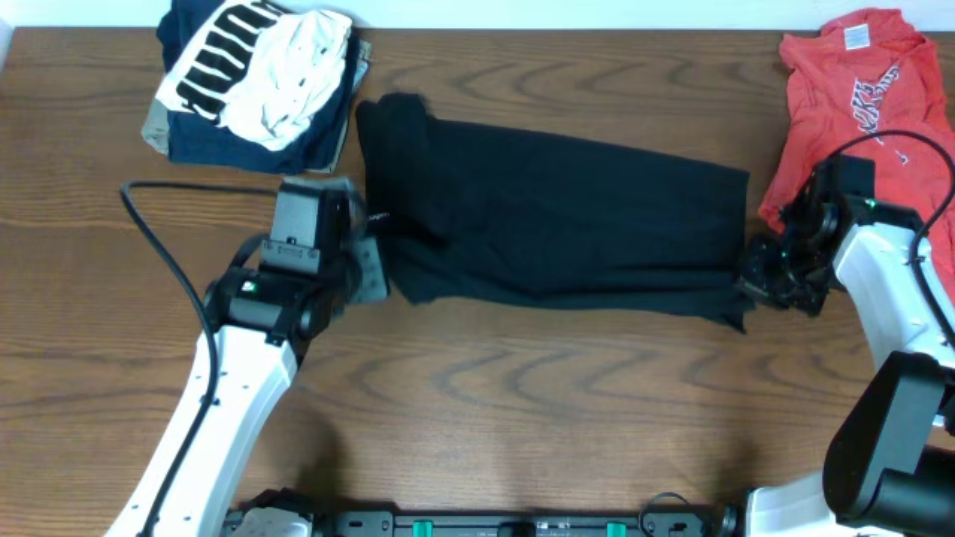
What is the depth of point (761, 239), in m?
0.787
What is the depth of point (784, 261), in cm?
73.9
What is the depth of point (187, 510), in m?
0.420
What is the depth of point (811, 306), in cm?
77.3
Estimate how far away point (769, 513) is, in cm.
64.3
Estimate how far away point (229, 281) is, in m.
0.519
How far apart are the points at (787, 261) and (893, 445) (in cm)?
32.5
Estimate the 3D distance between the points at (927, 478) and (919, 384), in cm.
6.8
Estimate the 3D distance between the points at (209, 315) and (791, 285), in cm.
59.0
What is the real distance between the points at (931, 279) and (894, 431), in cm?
15.8
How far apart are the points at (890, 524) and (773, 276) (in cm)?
35.0
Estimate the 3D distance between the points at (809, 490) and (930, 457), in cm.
13.2
